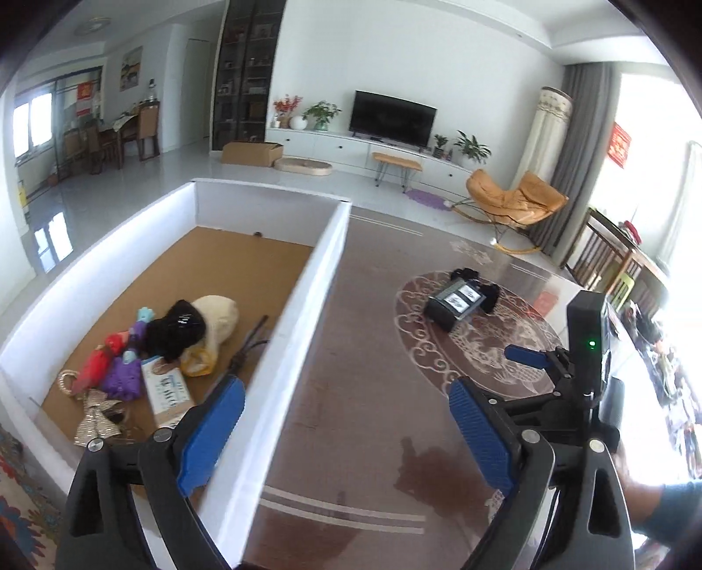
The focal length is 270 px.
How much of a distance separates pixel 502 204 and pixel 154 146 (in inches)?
179.61

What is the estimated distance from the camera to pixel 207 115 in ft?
10.86

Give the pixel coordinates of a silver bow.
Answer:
(96, 421)

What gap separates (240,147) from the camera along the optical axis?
238.3 centimetres

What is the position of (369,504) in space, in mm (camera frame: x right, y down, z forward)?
(23, 181, 196)

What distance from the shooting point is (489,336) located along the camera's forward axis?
1.277 feet

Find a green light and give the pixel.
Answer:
(592, 343)

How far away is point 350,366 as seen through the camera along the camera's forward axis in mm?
311

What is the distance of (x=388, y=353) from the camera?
0.33 metres

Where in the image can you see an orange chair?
(513, 197)

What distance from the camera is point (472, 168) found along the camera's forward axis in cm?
245.7

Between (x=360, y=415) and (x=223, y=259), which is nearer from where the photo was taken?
(x=360, y=415)

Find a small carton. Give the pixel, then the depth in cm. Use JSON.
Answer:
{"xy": [169, 394], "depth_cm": 20.0}

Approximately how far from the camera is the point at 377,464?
0.746ft

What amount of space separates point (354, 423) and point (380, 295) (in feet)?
0.70

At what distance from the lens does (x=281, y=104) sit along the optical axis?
94.86 inches

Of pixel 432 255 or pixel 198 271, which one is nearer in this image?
pixel 198 271

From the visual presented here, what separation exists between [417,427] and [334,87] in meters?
3.21

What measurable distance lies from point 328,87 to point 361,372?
3154 mm

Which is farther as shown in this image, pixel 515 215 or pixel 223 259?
pixel 515 215

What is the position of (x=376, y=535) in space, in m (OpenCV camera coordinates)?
(0.028, 0.204, 0.173)

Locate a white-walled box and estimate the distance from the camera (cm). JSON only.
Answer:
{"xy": [307, 280], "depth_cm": 25.2}

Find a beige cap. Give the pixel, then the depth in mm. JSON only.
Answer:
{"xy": [219, 313], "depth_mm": 276}
